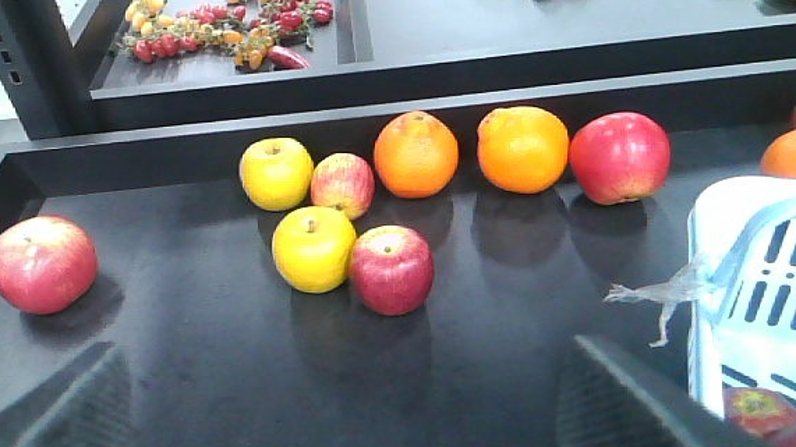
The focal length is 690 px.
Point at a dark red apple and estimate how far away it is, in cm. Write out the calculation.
Position in the image: (43, 259)
Opposite edges: (13, 225), (73, 300)
Apparent size = √((73 - 13)² + (300 - 225)²) = 96 px
True size ≈ 8.9 cm
Depth = focal length · true size / apparent size = 690 · 8.9 / 96 = 64.0 cm
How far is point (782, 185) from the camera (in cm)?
49.3
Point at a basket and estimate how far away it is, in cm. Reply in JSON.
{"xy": [749, 222], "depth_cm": 37.9}
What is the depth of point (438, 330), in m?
0.609
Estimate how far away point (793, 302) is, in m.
0.537
